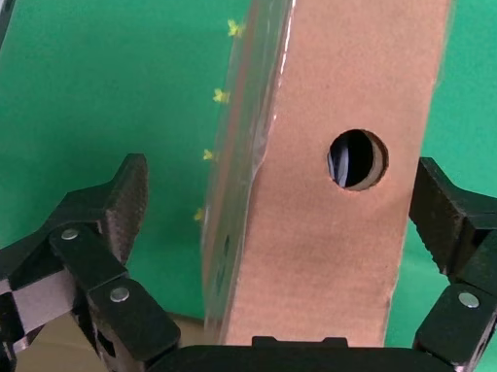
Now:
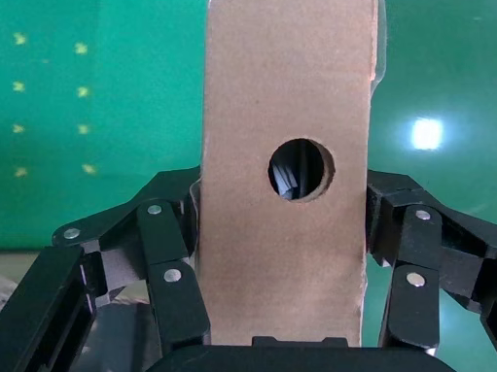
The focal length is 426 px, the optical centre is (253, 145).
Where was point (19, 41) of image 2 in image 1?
[230, 28]
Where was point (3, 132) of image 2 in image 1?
[187, 155]
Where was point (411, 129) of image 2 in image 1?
out of view
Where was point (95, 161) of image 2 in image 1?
hidden
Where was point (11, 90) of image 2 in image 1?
[207, 97]
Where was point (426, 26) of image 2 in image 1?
out of view
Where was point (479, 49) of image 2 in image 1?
out of view
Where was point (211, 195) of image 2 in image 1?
moved
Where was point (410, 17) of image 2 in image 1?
out of view
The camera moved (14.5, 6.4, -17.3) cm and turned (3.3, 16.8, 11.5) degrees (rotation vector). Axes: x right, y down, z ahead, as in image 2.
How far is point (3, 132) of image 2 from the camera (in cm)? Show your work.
In image 1: (187, 155)
Lens distortion: small
Corrected for the turn = (187, 155) rotated by (-3.3, -16.8, -11.5) degrees = (56, 209)
Shift in y = 209 − 132 = 77 px
Pixels from centre = 209 − 145 = 64 px
Depth = (focal length × move down − pixels from centre × move ahead) ÷ shift = (426 × 6.4 − 64 × (-17.3)) ÷ 77 = (2726.4 − (-1107.2)) ÷ 77 = 3833.6 ÷ 77 = 49.8 cm
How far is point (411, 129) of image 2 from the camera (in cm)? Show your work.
In image 1: out of view, so can't triangulate
Depth ≈ 69.8 cm
